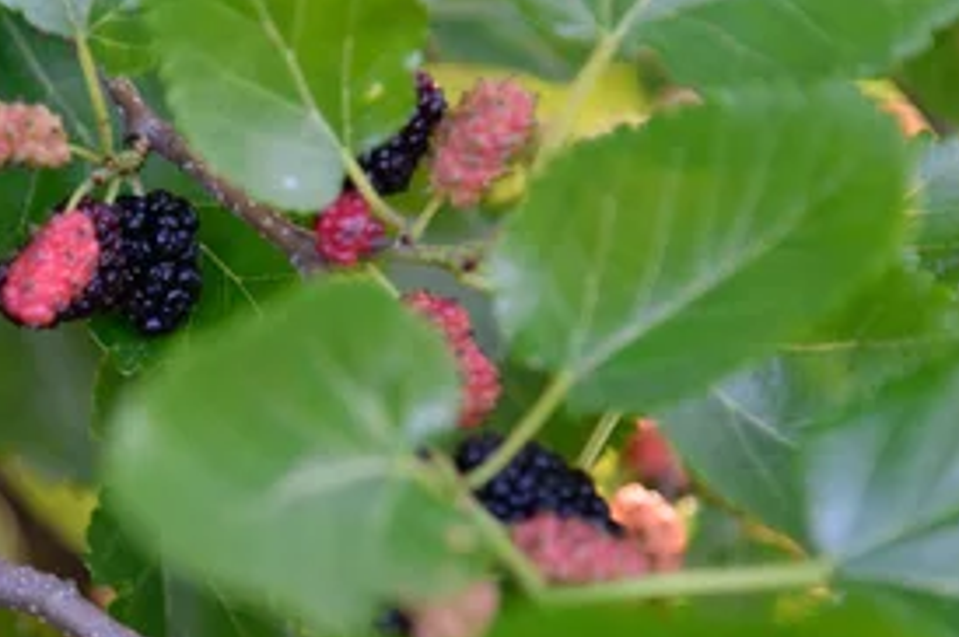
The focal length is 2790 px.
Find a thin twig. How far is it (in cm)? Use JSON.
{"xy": [215, 180], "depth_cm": 35.9}
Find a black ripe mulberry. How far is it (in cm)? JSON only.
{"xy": [533, 484], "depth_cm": 31.0}
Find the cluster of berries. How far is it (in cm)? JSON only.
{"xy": [106, 267], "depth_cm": 35.6}
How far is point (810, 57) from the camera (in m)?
0.324
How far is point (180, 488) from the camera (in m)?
0.258
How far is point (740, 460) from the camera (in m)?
0.345
